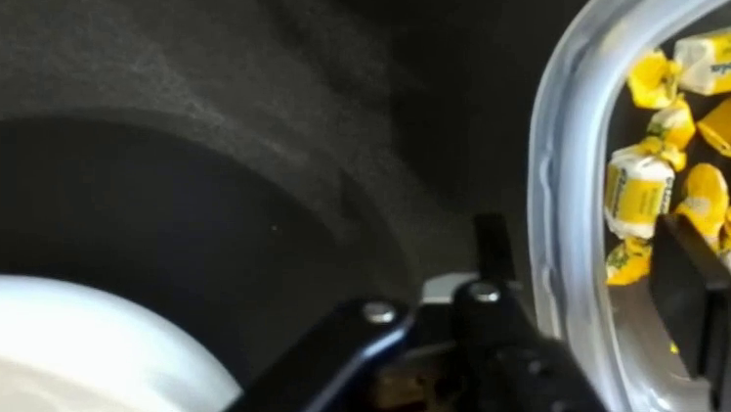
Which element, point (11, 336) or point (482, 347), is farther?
point (11, 336)

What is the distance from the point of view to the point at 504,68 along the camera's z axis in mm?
189

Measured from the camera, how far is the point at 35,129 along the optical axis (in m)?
0.19

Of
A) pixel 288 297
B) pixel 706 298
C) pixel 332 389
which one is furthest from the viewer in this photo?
pixel 288 297

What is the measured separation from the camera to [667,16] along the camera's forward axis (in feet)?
0.43

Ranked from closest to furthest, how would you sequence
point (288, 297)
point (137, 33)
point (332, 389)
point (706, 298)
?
point (332, 389), point (706, 298), point (137, 33), point (288, 297)

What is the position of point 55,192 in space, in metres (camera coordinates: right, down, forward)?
(-0.079, -0.004, 0.198)

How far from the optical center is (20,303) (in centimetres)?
14.0

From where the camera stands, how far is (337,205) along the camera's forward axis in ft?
0.66

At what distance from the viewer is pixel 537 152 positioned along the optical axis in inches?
5.77

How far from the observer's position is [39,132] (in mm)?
194

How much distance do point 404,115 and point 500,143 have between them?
0.091 feet

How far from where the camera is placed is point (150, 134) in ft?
0.64

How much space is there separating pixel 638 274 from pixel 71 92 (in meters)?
0.16

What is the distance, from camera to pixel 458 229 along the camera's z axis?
0.20m

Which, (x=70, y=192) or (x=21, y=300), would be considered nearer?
(x=21, y=300)

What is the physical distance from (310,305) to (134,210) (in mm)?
53

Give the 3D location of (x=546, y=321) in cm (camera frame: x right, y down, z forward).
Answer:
(4.1, 2.6, 15.8)

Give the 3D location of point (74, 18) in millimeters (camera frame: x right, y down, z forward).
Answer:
(-70, -46, 186)

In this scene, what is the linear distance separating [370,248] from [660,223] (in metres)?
0.08

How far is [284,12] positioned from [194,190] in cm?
5.3

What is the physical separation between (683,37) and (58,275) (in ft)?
0.58

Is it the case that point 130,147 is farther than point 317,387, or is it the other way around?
point 130,147
